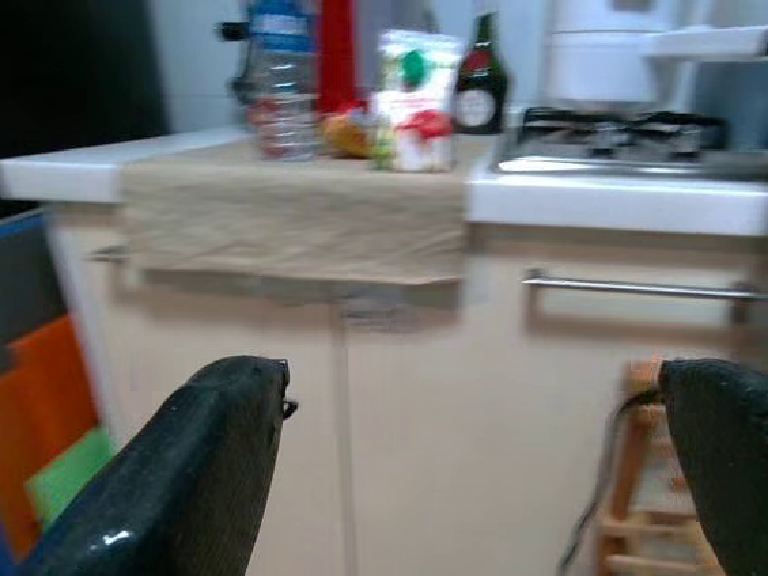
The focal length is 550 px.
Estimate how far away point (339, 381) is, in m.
0.581
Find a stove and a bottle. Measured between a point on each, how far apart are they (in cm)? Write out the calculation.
Stove: at (608, 156), depth: about 51.5 cm
Bottle: at (282, 114), depth: about 53.2 cm
Gap in the image plane: about 31.3 cm
Depth gap = 53.2 - 51.5 = 1.7 cm
Total distance = sqrt(gap in the image plane^2 + depth gap^2) = sqrt(31.3^2 + 1.7^2) = 31.3 cm
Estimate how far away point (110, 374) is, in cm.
62.8
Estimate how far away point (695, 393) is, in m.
0.090
